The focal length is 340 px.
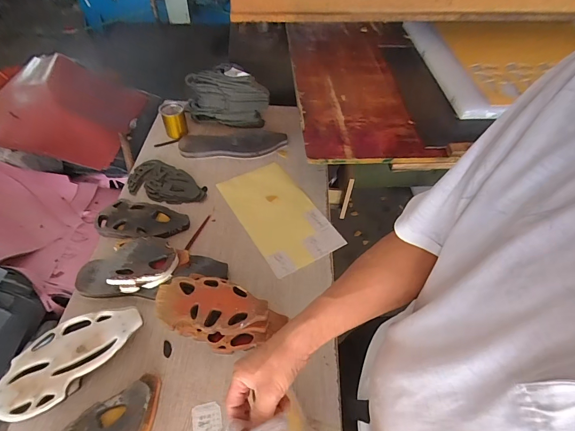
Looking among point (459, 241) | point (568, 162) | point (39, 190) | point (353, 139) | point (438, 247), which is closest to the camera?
point (568, 162)

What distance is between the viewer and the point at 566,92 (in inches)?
9.11

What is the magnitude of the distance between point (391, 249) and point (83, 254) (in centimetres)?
150.3

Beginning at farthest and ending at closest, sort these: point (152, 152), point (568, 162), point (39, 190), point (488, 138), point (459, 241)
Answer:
point (39, 190) > point (152, 152) > point (459, 241) > point (488, 138) > point (568, 162)

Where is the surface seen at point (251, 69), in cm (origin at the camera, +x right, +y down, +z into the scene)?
(-16.1, -64.3, 148.6)

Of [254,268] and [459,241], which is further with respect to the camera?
[254,268]

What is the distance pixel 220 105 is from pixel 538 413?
43.24 inches

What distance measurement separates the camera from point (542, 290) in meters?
0.23

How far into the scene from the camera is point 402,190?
6.488ft

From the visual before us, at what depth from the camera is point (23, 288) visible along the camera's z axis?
1.24 m

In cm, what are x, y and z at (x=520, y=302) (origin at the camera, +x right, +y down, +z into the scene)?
(16.4, 6.1, 24.3)

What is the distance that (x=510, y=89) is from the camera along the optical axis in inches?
40.70

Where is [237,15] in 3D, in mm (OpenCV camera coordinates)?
(-178, -705, 1191)

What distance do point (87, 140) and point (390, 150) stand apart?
1438mm

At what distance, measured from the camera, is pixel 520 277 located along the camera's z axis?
0.25 metres

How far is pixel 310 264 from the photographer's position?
0.82 metres

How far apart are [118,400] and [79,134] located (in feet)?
4.71

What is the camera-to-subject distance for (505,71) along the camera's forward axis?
1112 millimetres

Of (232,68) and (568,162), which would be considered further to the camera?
(232,68)

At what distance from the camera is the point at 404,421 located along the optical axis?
0.35 m

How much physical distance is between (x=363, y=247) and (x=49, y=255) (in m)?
1.50

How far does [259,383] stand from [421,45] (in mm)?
1225

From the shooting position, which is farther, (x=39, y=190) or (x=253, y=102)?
(x=39, y=190)
